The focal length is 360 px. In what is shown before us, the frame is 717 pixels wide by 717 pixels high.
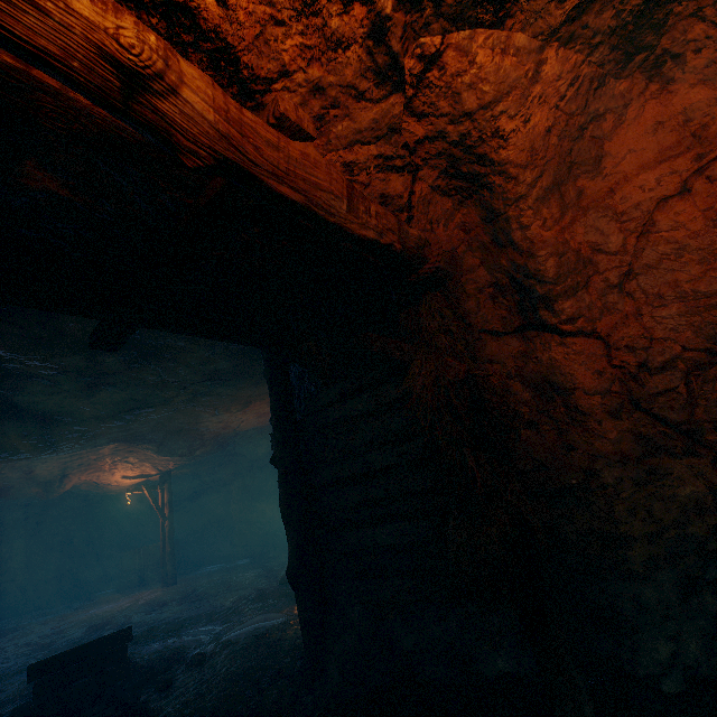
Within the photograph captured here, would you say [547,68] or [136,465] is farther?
[136,465]

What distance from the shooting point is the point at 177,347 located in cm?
639

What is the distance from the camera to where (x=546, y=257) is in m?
3.08

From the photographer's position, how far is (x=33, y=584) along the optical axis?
18.1 m

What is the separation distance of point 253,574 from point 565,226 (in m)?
14.0

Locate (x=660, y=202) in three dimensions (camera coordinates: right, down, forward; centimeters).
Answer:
(246, -128, 293)

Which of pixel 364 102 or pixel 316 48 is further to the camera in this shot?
pixel 364 102

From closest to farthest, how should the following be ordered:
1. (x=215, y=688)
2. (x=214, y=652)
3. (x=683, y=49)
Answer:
(x=683, y=49) < (x=215, y=688) < (x=214, y=652)

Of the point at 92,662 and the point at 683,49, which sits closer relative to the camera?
the point at 683,49

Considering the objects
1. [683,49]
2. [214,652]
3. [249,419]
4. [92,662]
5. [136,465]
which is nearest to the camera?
[683,49]

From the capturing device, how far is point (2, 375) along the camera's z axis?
19.7 feet

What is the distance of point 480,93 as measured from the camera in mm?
2549

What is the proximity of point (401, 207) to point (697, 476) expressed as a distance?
10.8ft

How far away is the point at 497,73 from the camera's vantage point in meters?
2.48

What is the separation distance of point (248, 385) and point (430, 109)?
7214mm

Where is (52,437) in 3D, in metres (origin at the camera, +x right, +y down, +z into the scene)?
(-7.22, 1.86, 8.45)

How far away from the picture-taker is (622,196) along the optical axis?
10.0 feet

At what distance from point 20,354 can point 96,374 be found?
138 cm

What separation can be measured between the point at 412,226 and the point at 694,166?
2.21 meters

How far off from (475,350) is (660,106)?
2431 millimetres

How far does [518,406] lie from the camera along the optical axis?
3.45 m

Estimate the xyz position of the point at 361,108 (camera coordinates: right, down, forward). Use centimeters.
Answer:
(2, -182, 260)

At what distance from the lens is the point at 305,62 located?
2.26m
